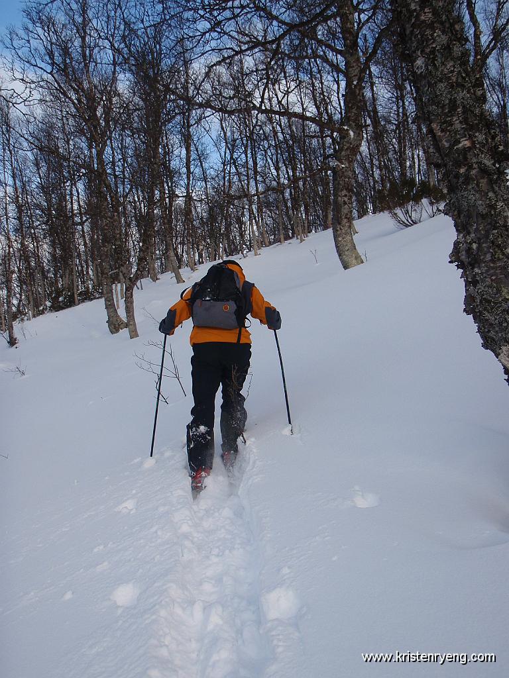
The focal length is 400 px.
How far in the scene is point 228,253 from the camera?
30969mm

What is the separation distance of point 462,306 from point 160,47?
3.99m

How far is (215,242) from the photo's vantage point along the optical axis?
83.9 ft

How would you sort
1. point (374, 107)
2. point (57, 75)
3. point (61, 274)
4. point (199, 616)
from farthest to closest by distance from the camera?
point (61, 274) > point (374, 107) > point (57, 75) > point (199, 616)

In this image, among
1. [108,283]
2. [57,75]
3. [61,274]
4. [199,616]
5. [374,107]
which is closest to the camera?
[199,616]

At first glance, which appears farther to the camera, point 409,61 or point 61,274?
point 61,274

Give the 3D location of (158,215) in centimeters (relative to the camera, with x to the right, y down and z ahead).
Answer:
(-470, -603, 1930)

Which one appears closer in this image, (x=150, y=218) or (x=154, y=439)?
(x=154, y=439)

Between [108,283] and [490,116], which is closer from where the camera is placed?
[490,116]

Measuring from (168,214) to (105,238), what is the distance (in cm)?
739

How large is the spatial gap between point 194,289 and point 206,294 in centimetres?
18

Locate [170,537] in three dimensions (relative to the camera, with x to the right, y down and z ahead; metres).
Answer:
(-0.49, 1.17, 2.32)

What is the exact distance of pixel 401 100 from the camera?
1759cm

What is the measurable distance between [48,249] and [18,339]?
13.5 metres

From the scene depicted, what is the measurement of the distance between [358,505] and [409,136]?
21.0m

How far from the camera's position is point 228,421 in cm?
329

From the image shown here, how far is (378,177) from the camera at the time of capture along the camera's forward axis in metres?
28.3

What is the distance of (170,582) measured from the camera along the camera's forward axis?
6.34ft

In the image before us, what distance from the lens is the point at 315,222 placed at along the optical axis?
1353 inches

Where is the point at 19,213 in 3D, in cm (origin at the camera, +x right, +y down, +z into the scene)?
(-1195, -639, 2012)

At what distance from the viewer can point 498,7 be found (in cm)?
1097

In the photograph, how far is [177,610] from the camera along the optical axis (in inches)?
71.3

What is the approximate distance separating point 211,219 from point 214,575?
24.6 metres
